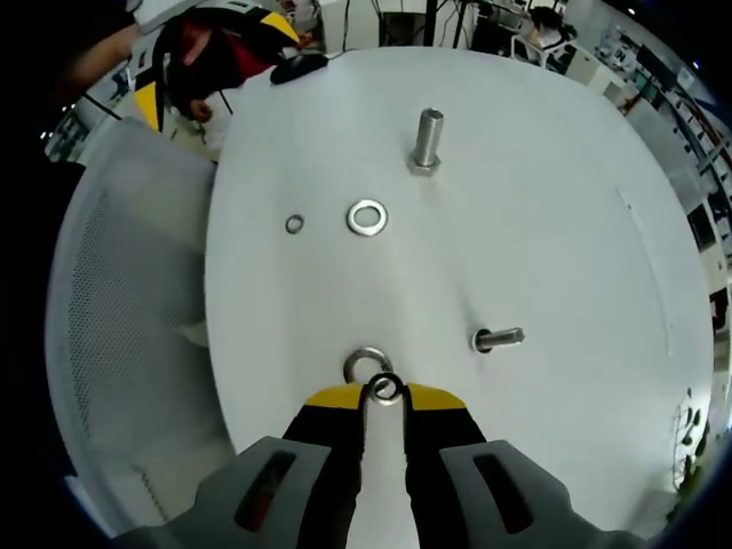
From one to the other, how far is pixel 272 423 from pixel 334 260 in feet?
0.464

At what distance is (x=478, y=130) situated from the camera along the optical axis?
0.237 metres

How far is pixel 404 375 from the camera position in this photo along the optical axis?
16.4cm

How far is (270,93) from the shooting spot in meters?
0.283

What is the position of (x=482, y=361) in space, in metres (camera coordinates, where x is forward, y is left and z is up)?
(0.164, -0.082, -0.062)

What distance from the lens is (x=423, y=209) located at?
0.202 m

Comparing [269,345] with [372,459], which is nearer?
[372,459]

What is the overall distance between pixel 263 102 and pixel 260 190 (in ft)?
0.664

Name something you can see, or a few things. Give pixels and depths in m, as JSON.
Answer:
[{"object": "small bolt", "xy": [496, 339], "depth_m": 0.136}, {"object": "small washer", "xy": [376, 388], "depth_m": 0.122}]

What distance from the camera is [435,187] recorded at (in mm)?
210

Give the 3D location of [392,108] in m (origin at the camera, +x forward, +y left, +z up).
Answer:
(0.250, -0.024, 0.217)

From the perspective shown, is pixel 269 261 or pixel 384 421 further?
pixel 269 261

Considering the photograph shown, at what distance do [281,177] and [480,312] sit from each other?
0.223m

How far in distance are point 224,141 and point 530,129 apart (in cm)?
43.3

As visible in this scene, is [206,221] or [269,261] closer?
[269,261]

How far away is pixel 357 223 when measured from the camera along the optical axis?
0.199 m

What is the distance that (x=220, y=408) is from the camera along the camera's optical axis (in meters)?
0.167

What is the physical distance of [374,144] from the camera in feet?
0.749
